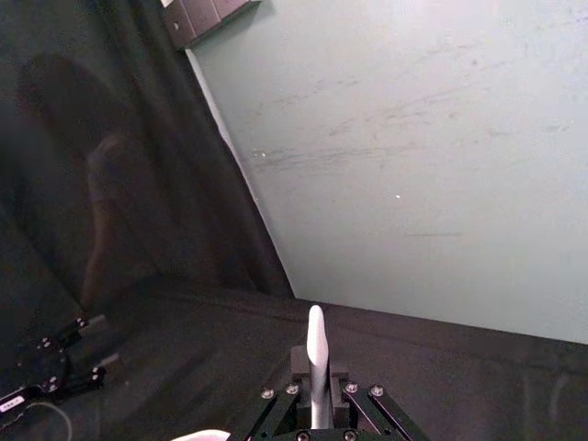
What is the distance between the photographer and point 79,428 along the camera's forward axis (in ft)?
1.592

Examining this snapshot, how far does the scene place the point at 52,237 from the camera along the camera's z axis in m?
0.798

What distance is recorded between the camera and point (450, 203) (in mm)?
675

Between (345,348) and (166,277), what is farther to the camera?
(166,277)

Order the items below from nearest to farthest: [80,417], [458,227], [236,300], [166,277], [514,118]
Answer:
[80,417]
[514,118]
[236,300]
[458,227]
[166,277]

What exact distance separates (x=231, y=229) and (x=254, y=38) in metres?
0.476

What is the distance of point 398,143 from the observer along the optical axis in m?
0.679

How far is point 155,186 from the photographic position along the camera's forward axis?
35.51 inches

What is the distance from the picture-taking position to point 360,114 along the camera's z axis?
0.694 meters

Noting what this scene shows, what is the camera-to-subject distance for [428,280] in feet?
2.586

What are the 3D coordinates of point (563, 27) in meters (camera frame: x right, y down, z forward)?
(0.351, -0.252, 0.467)

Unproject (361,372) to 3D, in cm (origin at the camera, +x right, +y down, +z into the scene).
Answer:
(7.7, 17.2, 40.9)

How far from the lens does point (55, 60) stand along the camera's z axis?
2.488 feet

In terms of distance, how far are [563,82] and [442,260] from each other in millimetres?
376

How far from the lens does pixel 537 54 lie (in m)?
0.496

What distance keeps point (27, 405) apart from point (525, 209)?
751mm

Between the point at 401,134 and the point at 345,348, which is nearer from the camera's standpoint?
the point at 345,348

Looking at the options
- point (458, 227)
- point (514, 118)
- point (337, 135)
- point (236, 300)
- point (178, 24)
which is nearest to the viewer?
point (514, 118)

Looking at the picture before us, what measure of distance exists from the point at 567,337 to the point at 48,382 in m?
0.828

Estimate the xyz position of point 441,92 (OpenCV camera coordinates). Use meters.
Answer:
(0.243, -0.212, 0.592)

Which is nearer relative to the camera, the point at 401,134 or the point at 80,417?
the point at 80,417

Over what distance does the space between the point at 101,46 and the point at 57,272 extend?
20.34 inches

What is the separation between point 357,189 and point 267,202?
28.6cm
